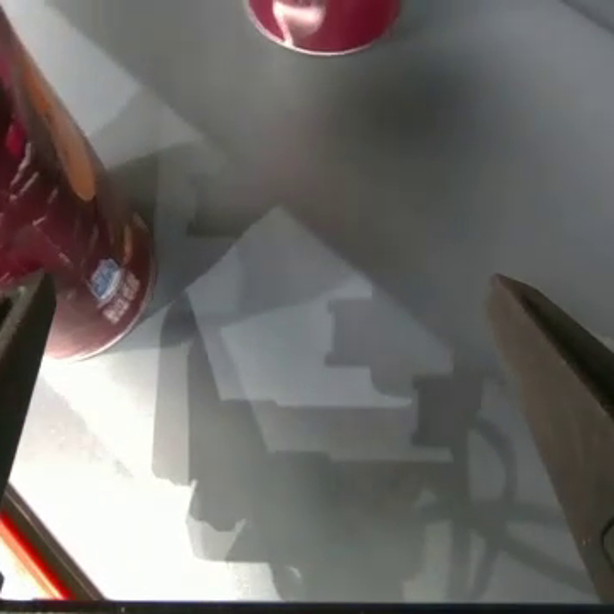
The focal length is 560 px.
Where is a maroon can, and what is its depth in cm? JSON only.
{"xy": [321, 26], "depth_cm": 22.2}
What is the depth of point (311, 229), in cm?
22.6
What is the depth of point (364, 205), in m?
0.229
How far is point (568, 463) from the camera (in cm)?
9.2
